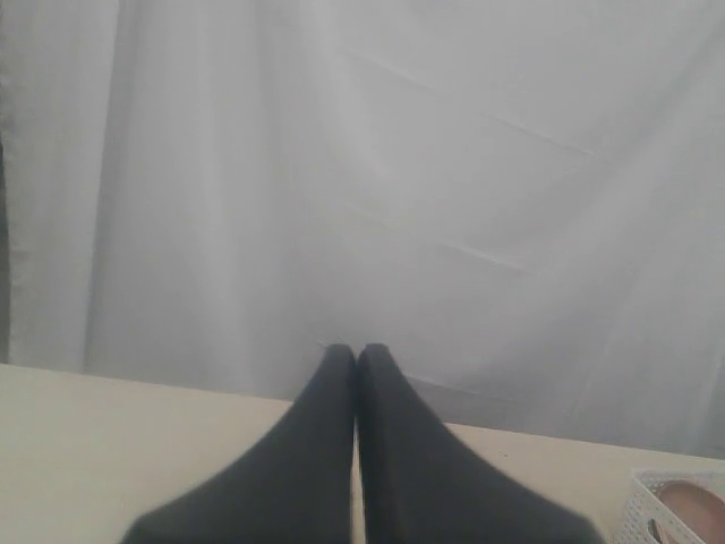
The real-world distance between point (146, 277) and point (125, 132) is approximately 9.8 inches.
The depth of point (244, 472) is 2.7 inches.
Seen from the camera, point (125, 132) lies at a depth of 35.9 inches.
